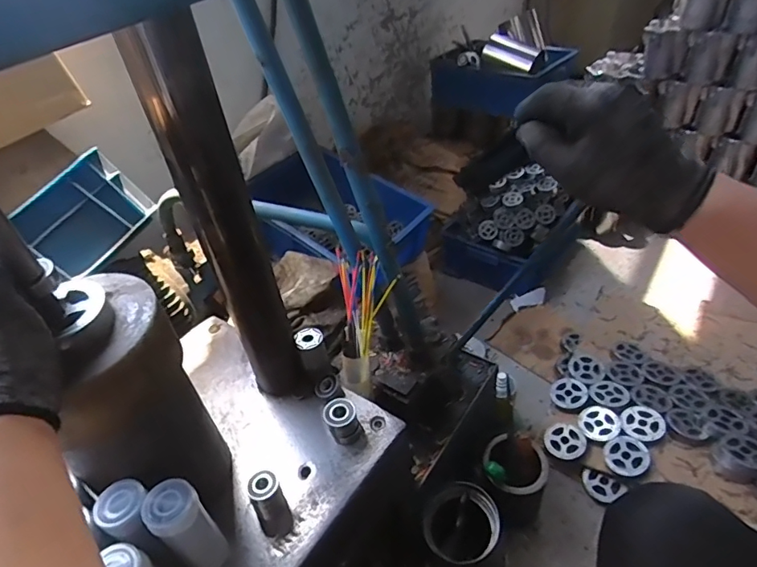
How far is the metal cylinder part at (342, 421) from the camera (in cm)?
58.7
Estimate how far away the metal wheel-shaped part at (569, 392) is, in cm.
106.5
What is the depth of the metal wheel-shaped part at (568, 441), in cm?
97.7
